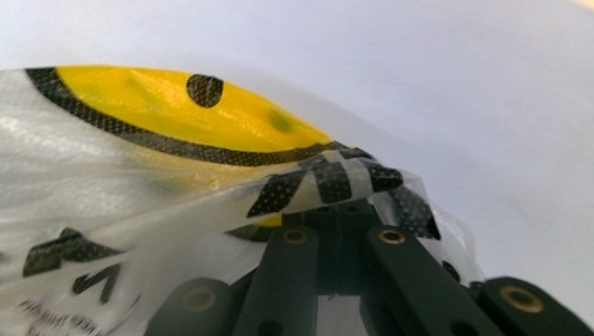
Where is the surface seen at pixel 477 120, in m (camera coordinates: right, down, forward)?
(0.068, -0.018, 0.115)

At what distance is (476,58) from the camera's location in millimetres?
121

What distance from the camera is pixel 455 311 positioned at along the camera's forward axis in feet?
0.164

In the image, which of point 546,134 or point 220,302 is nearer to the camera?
point 220,302

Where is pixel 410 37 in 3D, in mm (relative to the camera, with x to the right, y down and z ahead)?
(46, -54, 125)

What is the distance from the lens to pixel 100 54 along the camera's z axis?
0.431 ft

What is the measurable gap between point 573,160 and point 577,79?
3.3cm

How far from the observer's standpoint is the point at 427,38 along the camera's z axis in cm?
12.4

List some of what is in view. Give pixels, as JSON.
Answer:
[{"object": "bag", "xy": [141, 184]}]

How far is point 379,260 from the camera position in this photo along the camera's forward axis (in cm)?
6.4

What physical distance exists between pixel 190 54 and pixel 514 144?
132mm

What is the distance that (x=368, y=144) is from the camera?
0.119 meters

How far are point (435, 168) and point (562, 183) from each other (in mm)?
43

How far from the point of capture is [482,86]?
11.8cm

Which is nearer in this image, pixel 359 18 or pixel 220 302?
pixel 220 302

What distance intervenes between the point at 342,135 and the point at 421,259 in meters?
0.065

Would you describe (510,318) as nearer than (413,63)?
Yes

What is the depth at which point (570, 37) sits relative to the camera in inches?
4.78
